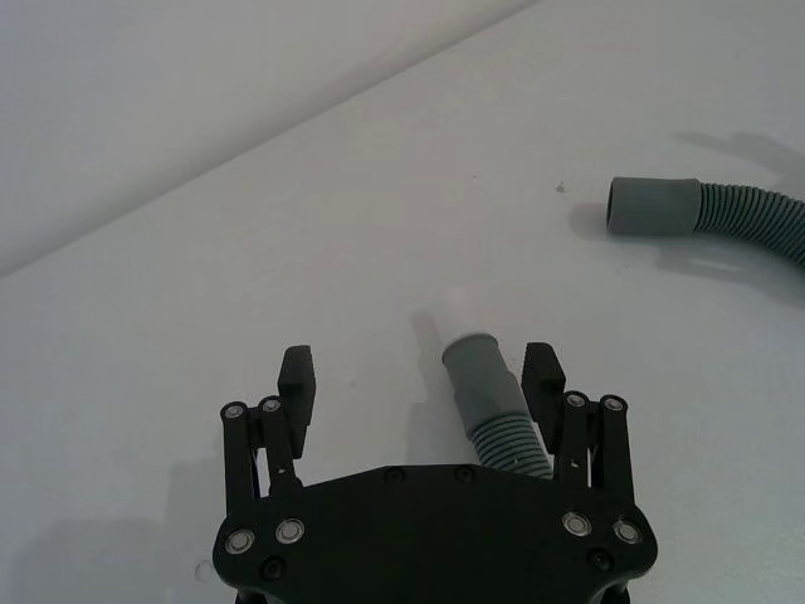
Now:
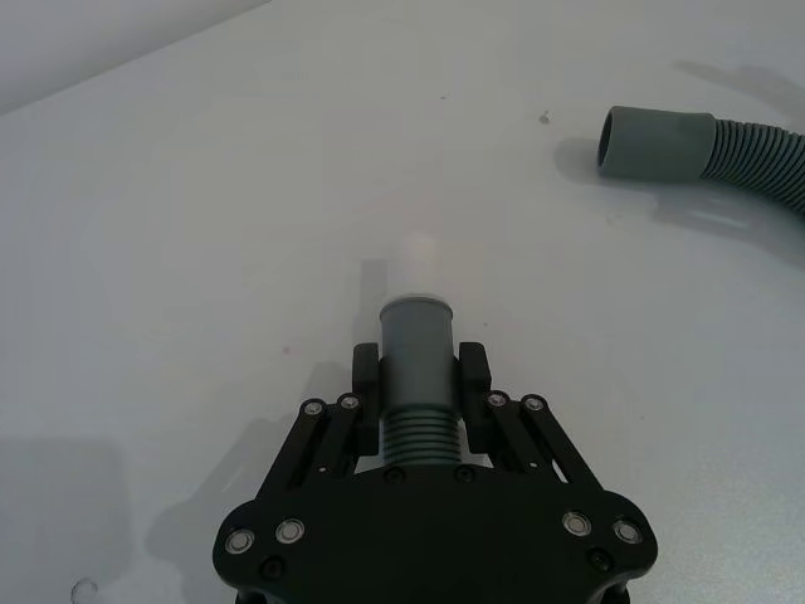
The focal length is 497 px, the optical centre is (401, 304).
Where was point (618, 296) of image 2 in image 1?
[625, 332]
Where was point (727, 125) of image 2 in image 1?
[711, 187]
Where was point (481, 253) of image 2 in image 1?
[509, 301]
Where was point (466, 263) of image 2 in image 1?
[496, 310]
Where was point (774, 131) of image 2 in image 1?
[751, 190]
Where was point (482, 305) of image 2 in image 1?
[510, 343]
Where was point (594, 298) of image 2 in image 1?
[605, 335]
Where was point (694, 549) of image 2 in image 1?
[694, 537]
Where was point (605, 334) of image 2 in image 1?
[614, 364]
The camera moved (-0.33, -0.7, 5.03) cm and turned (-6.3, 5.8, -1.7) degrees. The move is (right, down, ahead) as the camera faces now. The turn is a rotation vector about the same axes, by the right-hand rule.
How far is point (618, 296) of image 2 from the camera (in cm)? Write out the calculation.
Same point in image 1: (625, 332)
Lens distortion: small
Corrected for the turn = (625, 332) rotated by (6.3, -5.8, 1.7) degrees = (567, 283)
Parallax in x = 567 - 618 = -51 px
Pixels from centre = 567 - 401 = 166 px
Depth = (focal length * move right - pixels from centre * move ahead) / parallax = (497 * (-0.33) - 166 * 5.03) / (-51) = (-164.01 - 834.98) / (-51) = -998.99 / (-51) = 19.6 cm
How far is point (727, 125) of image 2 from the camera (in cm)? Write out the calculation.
Same point in image 1: (711, 187)
Lens distortion: small
Corrected for the turn = (711, 187) rotated by (6.3, -5.8, 1.7) degrees = (657, 144)
Parallax in x = 657 - 727 = -70 px
Pixels from centre = 657 - 401 = 256 px
Depth = (focal length * move right - pixels from centre * move ahead) / parallax = (497 * (-0.33) - 256 * 5.03) / (-70) = (-164.01 - 1287.68) / (-70) = -1451.69 / (-70) = 20.7 cm
